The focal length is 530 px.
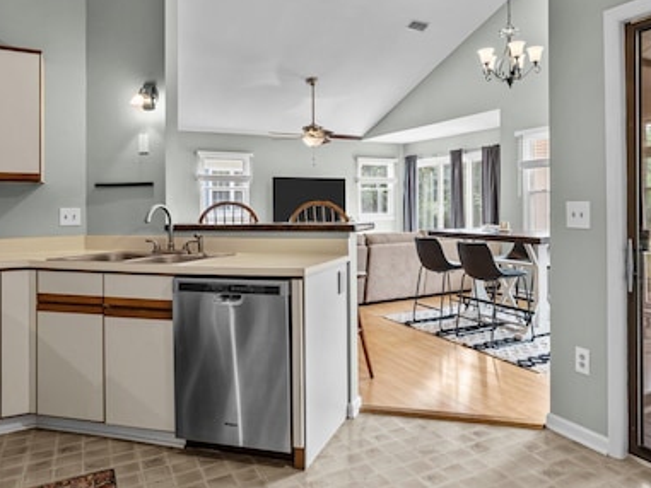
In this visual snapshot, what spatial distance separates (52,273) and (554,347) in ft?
8.38

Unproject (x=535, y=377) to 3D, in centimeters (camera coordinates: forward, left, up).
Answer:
(346, -140, -89)

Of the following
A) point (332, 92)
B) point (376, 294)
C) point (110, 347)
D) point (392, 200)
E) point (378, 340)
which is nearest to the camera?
point (110, 347)

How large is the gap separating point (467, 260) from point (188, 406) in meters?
2.75

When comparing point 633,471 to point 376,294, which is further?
point 376,294

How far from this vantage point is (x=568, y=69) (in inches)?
95.8

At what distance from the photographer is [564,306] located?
254cm

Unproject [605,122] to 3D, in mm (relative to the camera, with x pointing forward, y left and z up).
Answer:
(2246, -1270, 552)

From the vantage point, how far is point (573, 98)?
2.42 meters

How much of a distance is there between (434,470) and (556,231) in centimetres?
127

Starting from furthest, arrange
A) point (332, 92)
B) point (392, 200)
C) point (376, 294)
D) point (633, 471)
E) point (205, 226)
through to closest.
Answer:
point (392, 200) → point (332, 92) → point (376, 294) → point (205, 226) → point (633, 471)

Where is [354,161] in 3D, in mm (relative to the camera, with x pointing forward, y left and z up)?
(10256, -593, 1637)

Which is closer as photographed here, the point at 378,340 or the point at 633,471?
the point at 633,471

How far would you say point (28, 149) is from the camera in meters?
3.19

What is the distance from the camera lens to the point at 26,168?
3.20 m

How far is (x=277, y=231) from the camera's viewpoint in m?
3.00

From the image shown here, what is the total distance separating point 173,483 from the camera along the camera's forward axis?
2.35 meters

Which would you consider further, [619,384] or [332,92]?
[332,92]

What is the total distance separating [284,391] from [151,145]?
1805 millimetres

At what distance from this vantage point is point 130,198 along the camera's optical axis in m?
3.41

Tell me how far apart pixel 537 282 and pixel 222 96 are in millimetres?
5233

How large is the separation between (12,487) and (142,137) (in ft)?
6.26

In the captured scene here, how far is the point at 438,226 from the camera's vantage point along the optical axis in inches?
386
